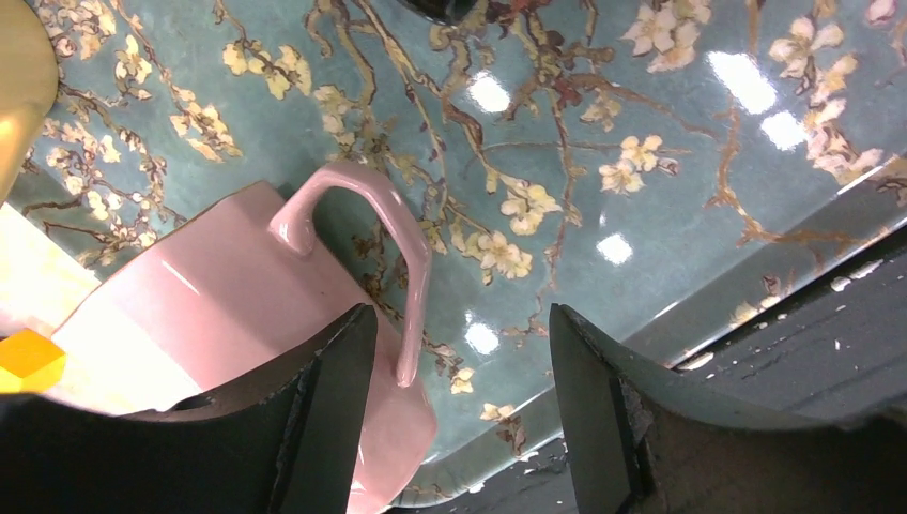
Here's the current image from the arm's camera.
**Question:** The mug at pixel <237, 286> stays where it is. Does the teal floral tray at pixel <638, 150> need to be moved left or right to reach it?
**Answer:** left

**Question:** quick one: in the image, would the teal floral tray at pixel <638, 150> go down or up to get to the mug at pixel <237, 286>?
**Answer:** down

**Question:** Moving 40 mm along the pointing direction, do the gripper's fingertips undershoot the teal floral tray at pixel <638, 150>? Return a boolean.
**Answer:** true

